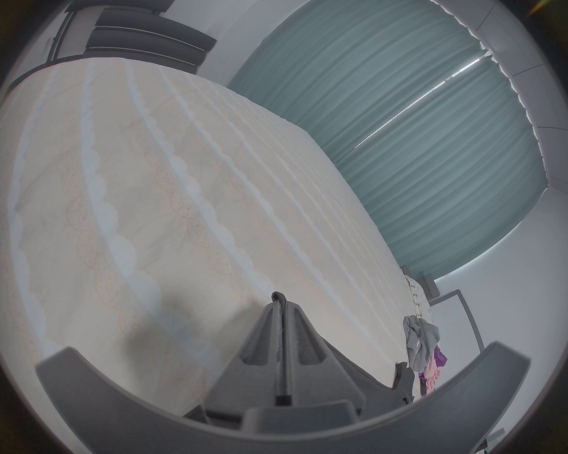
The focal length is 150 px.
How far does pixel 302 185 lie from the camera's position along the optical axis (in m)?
0.33

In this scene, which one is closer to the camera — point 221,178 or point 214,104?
point 221,178

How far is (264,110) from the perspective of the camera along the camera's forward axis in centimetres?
54.9

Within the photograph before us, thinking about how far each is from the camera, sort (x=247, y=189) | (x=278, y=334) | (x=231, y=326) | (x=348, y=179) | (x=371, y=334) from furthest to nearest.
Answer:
(x=348, y=179) > (x=371, y=334) > (x=247, y=189) > (x=231, y=326) > (x=278, y=334)

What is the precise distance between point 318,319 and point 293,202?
0.18 meters

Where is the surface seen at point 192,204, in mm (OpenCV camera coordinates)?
(-82, -20, 125)

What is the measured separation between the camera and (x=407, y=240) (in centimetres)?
134.2

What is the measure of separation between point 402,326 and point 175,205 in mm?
725

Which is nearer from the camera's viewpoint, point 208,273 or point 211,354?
point 211,354

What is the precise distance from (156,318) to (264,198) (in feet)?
0.58

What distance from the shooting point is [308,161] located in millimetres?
519

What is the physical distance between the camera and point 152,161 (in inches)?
4.33

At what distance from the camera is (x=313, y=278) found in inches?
7.70

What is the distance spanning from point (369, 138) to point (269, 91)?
1171 millimetres

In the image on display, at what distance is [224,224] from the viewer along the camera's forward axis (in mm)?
141

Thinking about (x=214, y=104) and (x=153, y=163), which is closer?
(x=153, y=163)

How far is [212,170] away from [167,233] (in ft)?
0.32

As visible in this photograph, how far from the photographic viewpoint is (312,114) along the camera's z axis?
4.206 feet

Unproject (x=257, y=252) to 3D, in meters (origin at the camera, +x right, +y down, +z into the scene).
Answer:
(-0.027, 0.026, 0.153)

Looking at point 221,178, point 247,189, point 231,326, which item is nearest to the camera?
point 231,326

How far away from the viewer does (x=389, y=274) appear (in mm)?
613

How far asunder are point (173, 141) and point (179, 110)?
89mm

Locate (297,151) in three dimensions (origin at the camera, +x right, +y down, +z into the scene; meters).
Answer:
(0.046, -0.251, 0.484)
